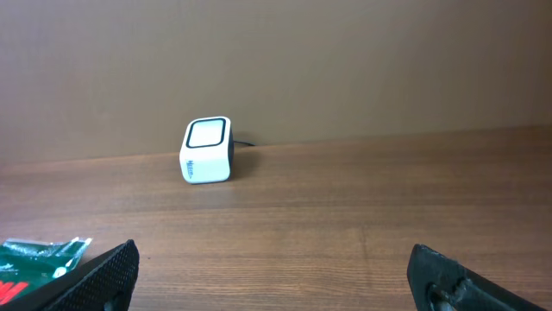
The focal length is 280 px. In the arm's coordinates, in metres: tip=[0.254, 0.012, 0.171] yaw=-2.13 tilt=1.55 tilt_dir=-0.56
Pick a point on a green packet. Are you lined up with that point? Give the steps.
Green packet: pixel (35, 262)
Going straight down, the gripper lands: below the picture
Error right in the picture ≈ -0.323 m
Error up in the picture ≈ 0.184 m
Picture right, in the arm's axes = (cos(yaw), sin(yaw)) = (cos(-2.13), sin(-2.13)) = (-0.531, -0.848)
Picture up, in the arm's axes = (-sin(yaw), cos(yaw)) = (0.848, -0.531)
Move = error right · picture right + error up · picture up = -0.323 · (-0.531, -0.848) + 0.184 · (0.848, -0.531) = (0.328, 0.176) m
New position = tip + move = (0.254, 0.012) + (0.328, 0.176) = (0.582, 0.188) m
Length of the move = √(0.328² + 0.176²) = 0.372 m
Lined up (within 0.02 m)? 0.372 ≥ 0.02, so no
